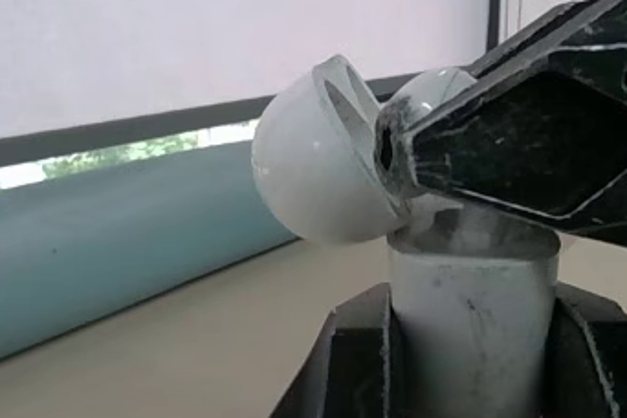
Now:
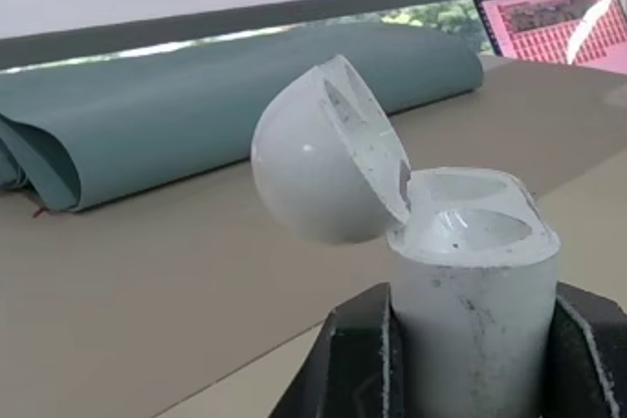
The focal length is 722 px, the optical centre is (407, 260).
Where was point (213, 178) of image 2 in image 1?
[68, 341]
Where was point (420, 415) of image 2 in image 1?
on the gripper
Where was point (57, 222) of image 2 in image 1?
out of view
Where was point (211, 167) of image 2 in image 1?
[67, 326]
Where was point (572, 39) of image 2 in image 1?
hidden
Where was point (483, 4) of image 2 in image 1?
hidden
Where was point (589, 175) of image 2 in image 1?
hidden
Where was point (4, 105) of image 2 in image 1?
out of view
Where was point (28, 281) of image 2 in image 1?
out of view
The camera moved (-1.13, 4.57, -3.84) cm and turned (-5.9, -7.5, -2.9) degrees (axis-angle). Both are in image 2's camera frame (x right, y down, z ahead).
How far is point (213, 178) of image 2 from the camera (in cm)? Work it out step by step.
Match in image 1: (68, 341)
Lens distortion: small
Without the rotation = (68, 341) rotated by (5.9, 7.5, 2.9) degrees = (177, 250)
Parallax in y = 250 − 178 = 72 px
Pixels from centre = 250 − 260 = -10 px
Depth = (focal length × move down − pixels from centre × move ahead) ÷ parallax = (722 × 4.57 − (-10) × (-3.84)) ÷ 72 = (3299.54 − 38.4) ÷ 72 = 3261.14 ÷ 72 = 45.3 cm
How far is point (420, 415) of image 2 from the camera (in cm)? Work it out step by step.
Match in image 1: it moves with the camera, so can't triangulate
Depth by eye ≈ 8.7 cm
